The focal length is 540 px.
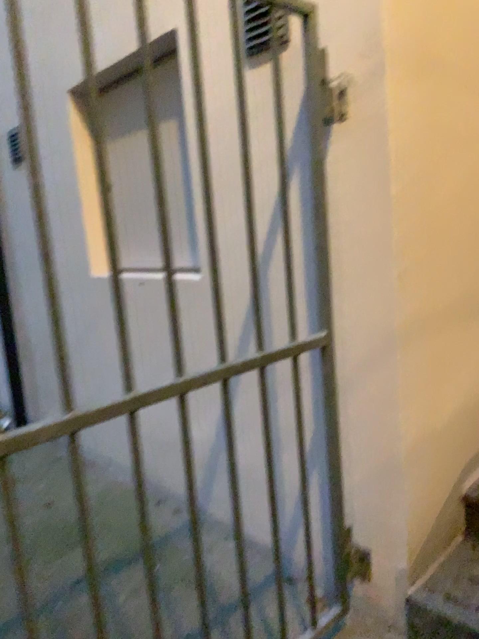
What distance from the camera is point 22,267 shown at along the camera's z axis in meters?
3.29

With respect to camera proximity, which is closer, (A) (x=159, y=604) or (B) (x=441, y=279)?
(B) (x=441, y=279)

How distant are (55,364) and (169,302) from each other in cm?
142

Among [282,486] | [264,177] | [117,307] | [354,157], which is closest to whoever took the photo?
[117,307]

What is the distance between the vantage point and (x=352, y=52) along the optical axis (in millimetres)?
1348

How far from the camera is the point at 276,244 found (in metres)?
1.69

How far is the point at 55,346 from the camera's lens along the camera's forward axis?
3238mm

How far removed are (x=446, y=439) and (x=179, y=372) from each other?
1.07 meters

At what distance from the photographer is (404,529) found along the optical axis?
59.4 inches

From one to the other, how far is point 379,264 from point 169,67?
38.5 inches

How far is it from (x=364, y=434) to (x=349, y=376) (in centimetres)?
17

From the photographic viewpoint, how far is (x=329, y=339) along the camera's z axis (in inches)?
62.5

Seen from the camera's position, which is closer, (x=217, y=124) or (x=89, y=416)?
(x=89, y=416)

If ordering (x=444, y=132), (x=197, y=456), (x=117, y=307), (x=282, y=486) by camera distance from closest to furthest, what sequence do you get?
(x=117, y=307), (x=444, y=132), (x=282, y=486), (x=197, y=456)

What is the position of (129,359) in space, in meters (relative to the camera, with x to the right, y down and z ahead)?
(-0.48, 0.21, 2.36)

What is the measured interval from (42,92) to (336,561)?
237 cm

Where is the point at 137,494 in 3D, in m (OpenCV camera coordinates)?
(-0.22, 0.39, 1.15)

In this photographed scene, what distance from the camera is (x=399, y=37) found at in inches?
52.1

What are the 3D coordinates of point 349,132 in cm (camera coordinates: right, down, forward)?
(29, -47, 140)

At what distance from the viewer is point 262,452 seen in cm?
189

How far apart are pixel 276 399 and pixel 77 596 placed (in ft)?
3.03

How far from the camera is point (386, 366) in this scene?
145 cm
